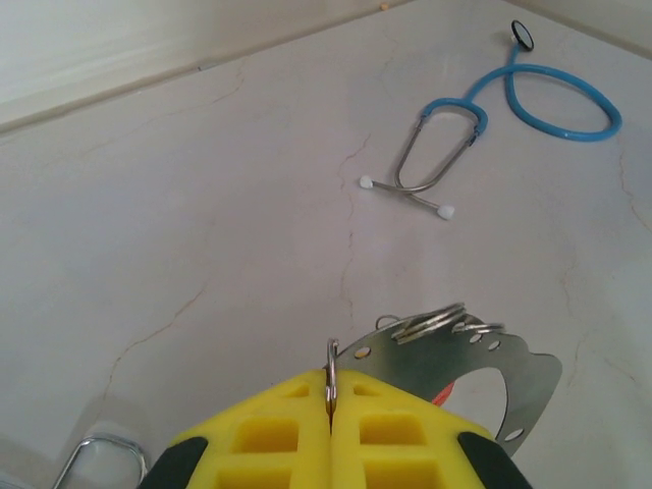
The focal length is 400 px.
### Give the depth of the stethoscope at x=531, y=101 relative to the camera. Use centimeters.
about 46 centimeters

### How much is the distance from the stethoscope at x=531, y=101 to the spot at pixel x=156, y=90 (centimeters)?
about 43 centimeters

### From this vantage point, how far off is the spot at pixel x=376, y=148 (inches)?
about 16 inches

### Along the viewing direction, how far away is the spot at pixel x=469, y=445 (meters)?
about 0.06 meters

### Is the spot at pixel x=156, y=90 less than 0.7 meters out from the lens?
yes

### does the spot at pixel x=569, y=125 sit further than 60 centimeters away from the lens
no

